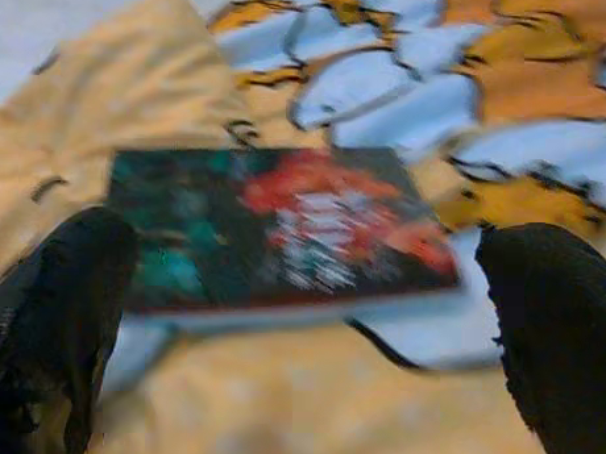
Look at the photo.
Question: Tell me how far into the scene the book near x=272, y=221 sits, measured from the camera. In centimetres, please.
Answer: ~30.2cm

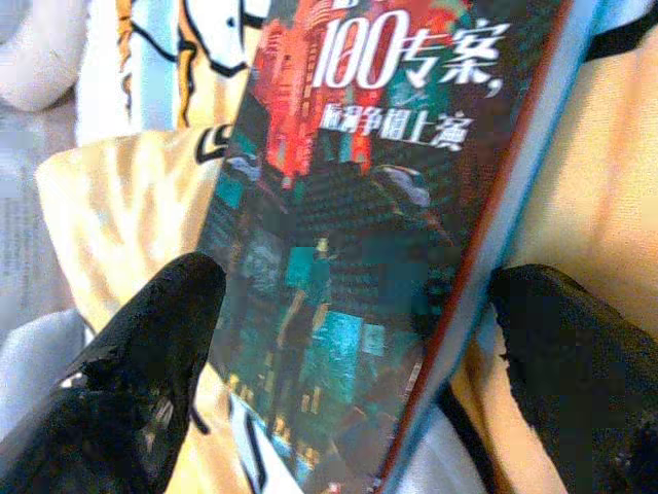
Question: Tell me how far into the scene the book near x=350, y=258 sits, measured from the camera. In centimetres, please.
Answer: ~11.7cm

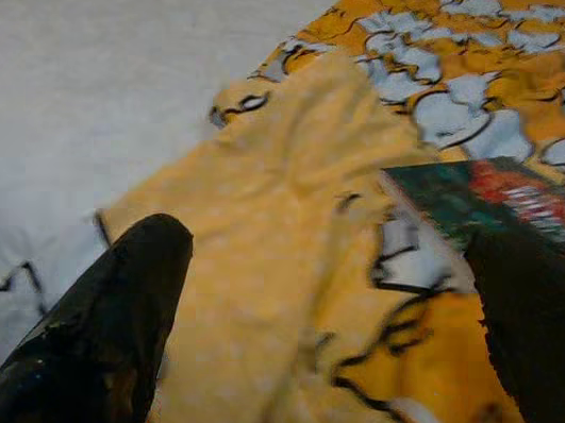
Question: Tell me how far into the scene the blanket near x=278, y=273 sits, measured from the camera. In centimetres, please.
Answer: ~33.0cm

